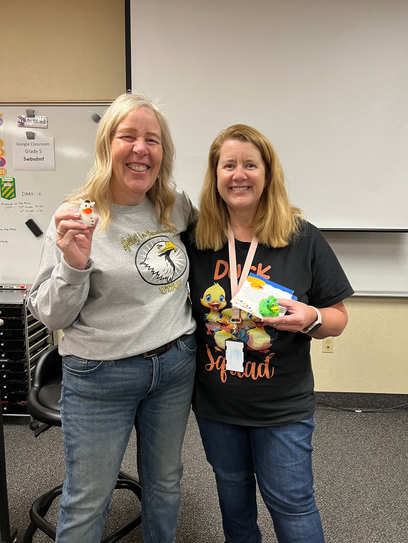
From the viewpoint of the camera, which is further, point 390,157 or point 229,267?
point 390,157

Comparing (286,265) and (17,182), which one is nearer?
(286,265)

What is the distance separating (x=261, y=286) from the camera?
1.13 m

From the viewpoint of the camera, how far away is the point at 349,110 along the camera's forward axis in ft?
8.16

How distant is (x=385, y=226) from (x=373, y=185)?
0.95ft

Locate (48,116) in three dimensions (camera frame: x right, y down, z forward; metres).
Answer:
(-1.14, -1.14, 2.73)

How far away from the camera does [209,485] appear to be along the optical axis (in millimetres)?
1978

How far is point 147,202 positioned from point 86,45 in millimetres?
2209

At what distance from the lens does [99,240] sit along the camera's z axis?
108cm

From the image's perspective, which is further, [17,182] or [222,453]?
[17,182]

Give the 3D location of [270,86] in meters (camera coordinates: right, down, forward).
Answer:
(0.45, -1.23, 2.48)

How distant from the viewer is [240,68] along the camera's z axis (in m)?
2.46

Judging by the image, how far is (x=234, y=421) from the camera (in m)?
1.19

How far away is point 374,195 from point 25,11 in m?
2.86

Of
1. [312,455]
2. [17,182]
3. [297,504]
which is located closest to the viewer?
[297,504]

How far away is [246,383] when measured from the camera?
46.0 inches

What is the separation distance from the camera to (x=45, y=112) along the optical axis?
2.73 meters

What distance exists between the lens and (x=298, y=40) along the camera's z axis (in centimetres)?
243

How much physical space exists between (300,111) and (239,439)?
7.02 ft

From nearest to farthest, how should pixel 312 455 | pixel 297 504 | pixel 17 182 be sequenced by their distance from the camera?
pixel 297 504 < pixel 312 455 < pixel 17 182

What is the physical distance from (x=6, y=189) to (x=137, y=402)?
2340 millimetres

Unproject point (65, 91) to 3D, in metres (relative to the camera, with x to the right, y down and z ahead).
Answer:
(-1.05, -1.36, 2.80)

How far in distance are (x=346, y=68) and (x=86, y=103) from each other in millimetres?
1815
